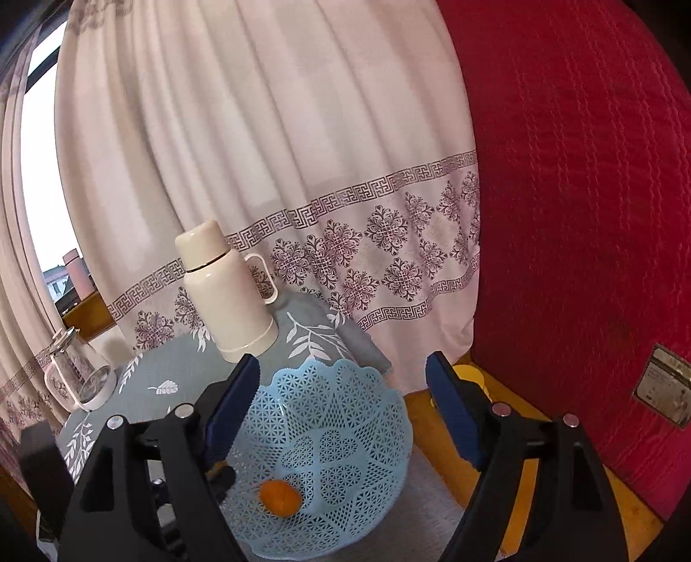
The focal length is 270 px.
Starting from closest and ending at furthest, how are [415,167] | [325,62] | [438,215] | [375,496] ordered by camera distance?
[375,496] → [325,62] → [415,167] → [438,215]

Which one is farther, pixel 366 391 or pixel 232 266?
pixel 232 266

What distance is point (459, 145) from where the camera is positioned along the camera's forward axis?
768 mm

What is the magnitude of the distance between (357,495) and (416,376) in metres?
0.84

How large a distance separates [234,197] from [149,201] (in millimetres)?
229

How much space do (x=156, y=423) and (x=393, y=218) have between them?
28.04 inches

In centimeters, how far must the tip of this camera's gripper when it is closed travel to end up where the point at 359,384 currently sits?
14.9

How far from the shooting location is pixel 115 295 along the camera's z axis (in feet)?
1.69

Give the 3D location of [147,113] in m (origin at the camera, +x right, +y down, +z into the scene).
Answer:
(-0.504, -0.444, 0.434)

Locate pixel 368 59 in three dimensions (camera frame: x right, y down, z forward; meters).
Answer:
(0.074, -0.668, 0.572)

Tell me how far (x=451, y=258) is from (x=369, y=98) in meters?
0.57

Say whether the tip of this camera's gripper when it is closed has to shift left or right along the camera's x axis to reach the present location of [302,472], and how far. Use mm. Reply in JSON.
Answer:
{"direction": "left", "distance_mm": 43}

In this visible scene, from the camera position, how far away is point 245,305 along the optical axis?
0.43m

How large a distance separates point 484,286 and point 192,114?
3.703ft

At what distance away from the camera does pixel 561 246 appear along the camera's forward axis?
576 mm

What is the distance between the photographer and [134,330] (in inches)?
22.11

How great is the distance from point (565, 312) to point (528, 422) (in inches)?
32.12

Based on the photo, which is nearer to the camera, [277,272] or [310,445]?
[310,445]

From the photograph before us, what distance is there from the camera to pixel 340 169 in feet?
2.24

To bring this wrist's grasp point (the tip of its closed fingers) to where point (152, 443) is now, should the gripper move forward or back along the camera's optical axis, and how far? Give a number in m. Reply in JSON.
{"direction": "back", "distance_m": 0.071}

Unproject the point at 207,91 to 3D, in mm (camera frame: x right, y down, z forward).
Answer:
(-349, -499, 479)

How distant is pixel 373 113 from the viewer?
62.7 centimetres

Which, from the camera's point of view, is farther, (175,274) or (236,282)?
(175,274)

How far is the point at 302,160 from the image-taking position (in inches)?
25.22

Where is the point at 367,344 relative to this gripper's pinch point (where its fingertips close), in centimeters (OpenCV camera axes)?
(5.9, 10.9, 51.9)

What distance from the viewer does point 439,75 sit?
0.67 metres

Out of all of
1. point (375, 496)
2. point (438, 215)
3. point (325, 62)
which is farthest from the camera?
point (438, 215)
